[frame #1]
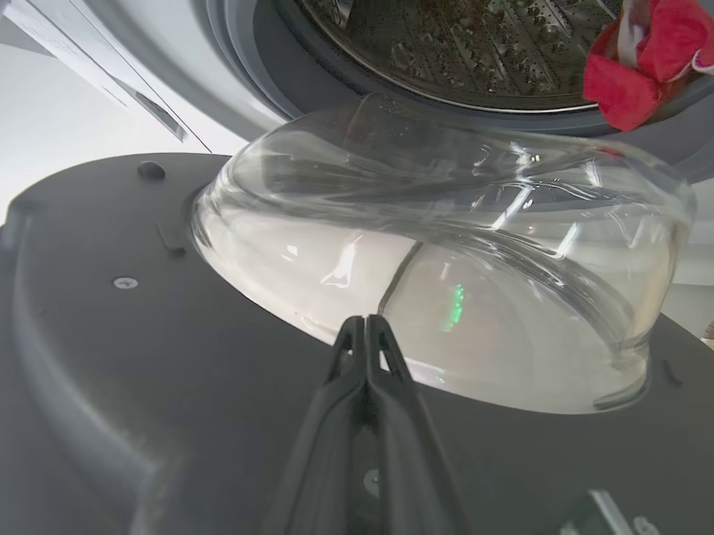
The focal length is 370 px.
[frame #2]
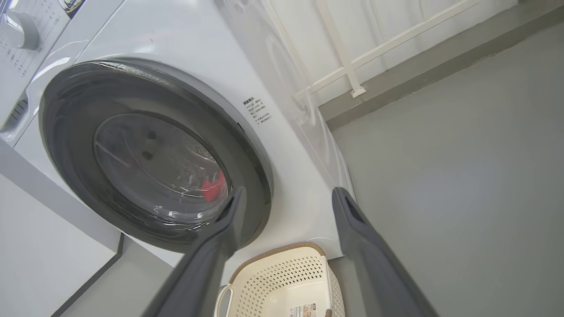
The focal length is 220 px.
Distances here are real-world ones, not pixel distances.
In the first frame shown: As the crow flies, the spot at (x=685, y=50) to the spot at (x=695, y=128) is 0.05 metres.
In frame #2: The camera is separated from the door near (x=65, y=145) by 0.41 metres.
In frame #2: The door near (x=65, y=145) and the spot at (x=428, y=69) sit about 1.33 metres from each other.
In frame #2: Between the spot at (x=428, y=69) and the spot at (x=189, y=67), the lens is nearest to the spot at (x=189, y=67).
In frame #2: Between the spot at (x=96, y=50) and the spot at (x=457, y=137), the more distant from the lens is the spot at (x=457, y=137).
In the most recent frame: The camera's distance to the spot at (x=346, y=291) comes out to 0.55 metres.
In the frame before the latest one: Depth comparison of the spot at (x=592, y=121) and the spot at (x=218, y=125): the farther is the spot at (x=218, y=125).
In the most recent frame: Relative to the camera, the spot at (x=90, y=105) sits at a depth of 0.36 metres.
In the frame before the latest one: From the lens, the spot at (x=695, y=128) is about 0.26 metres away.
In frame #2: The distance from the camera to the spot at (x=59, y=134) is 0.39 metres.
